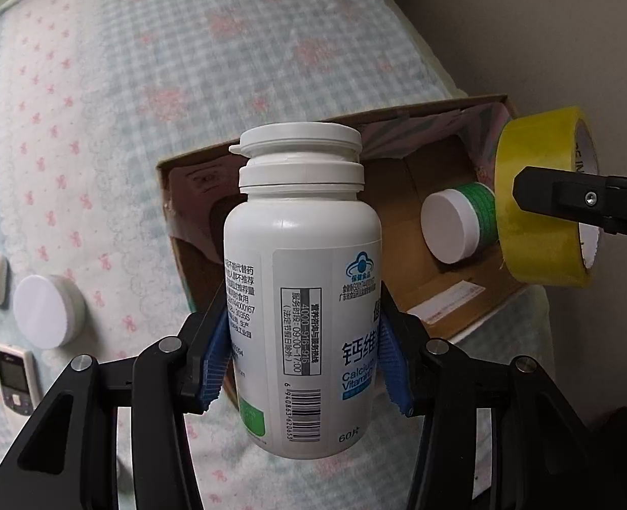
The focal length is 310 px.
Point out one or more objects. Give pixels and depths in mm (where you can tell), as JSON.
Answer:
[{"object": "white remote", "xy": [15, 377]}, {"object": "white pill bottle", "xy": [303, 293], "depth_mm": 78}, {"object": "checked bedspread", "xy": [153, 75], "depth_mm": 256}, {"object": "green-and-white jar", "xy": [457, 222], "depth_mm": 251}, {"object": "white round jar", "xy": [47, 311], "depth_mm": 197}, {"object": "open cardboard box", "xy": [452, 303], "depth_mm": 239}]

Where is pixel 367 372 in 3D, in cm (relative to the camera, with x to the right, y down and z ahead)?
(1.7, 3.7, 9.2)

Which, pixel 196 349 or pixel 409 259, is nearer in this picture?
pixel 196 349

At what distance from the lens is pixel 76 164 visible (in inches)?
9.30

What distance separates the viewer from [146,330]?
0.253 metres

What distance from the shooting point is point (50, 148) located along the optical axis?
227 mm

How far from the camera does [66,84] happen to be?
0.753 ft

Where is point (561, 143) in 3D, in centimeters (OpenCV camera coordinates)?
(10.9, -4.3, 9.8)

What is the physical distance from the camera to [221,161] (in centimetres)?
19.2

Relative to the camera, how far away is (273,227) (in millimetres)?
76

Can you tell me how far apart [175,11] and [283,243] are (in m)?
0.373

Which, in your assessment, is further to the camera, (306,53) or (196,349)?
(306,53)

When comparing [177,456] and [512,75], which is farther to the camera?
[512,75]

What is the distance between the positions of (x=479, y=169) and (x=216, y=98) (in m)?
0.297

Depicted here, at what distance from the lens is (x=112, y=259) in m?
0.247

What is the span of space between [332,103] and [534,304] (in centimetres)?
37.0

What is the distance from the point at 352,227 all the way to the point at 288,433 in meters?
0.065

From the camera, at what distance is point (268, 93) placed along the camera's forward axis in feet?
0.935
